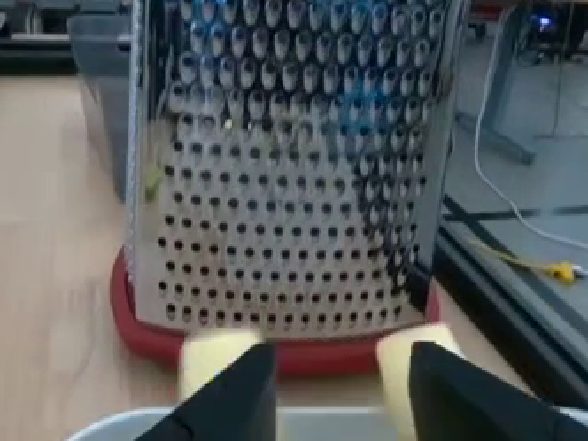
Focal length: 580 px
* **distance, fingertips to the pale yellow handle @ [395, 346] (cm):** 2.1
* **Tool tip up/down in camera frame to the grater @ [293, 62]:** up
* **lateral correction for the grater @ [293, 62] (cm; count right as positive):** -0.9
